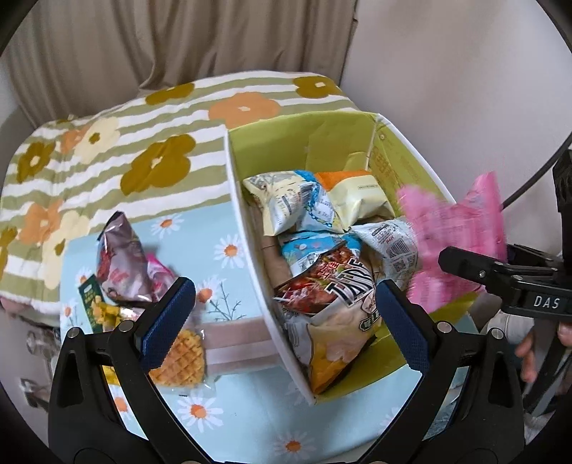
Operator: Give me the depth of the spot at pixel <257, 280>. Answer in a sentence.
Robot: From the viewpoint of this photo, the spot at pixel <257, 280> is 170mm away.
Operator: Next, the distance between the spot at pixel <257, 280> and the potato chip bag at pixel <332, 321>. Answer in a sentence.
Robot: The vector from the spot at pixel <257, 280> to the potato chip bag at pixel <332, 321> has a length of 68mm.
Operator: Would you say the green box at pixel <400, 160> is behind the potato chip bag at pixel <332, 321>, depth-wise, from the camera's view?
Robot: yes
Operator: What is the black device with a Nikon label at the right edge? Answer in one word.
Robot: Camera
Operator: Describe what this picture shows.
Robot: A black gripper reaches over a table with floral cloths, where an open container with a green interior holds crumpled wrappers and bags, with more packaging lying to the left and a camera at the right edge.
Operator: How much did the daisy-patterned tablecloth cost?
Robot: Can't tell from the photo.
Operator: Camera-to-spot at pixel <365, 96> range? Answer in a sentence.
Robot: The spot at pixel <365, 96> sits 1031mm from the camera.
